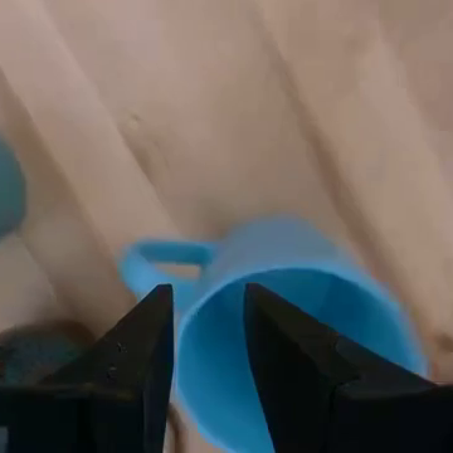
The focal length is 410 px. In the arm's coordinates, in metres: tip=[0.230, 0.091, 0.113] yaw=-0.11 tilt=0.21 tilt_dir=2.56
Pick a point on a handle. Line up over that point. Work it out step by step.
Handle: pixel (159, 256)
Going straight down, the gripper lands at: (235, 205)
Gap right in the image ≈ -0.042 m
Gap up in the image ≈ -0.030 m
Image right, in the arm's axes = (cos(yaw), sin(yaw)) = (cos(-0.11), sin(-0.11)) = (0.994, -0.110)
Image up, in the arm's axes = (-sin(yaw), cos(yaw)) = (0.110, 0.994)
Move = gap right * image right + gap up * image up = -0.042 * (0.994, -0.110) + (-0.030) * (0.110, 0.994) = (-0.045, -0.025) m
Goal = tip + move = (0.230, 0.091) + (-0.045, -0.025) = (0.185, 0.066) m
Length of the move = sqrt((-0.045)^2 + (-0.025)^2) = 0.051 m
Lined up before the move (within 0.02 m)? 0.051 >= 0.02, so no
